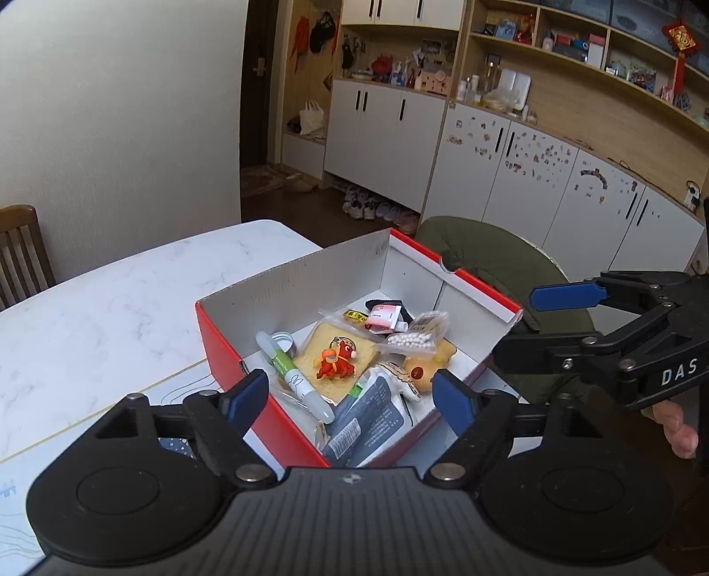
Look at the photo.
Is it pixel (x=490, y=400) or the pink tube at (x=383, y=317) that's farther from the camera? -> pink tube at (x=383, y=317)
Which is farther out, the green-and-white pen at (x=288, y=372) or the dark packet at (x=368, y=421)? -> green-and-white pen
How far from the camera would you say the plush doll at (x=421, y=370) is, in m? Roughly is fine. Digits only. -> 0.34
Checking: how far is the white marble table at (x=111, y=310) from my camera right now, in m? Roughly is fine. Digits only. -> 0.40
How do the small tin at (x=284, y=344) and pixel (x=133, y=204) compare, which is closer to the camera? -> small tin at (x=284, y=344)
Which one is farther, camera-wise: pixel (x=618, y=168) or the red shoebox at (x=310, y=283)? -> pixel (x=618, y=168)
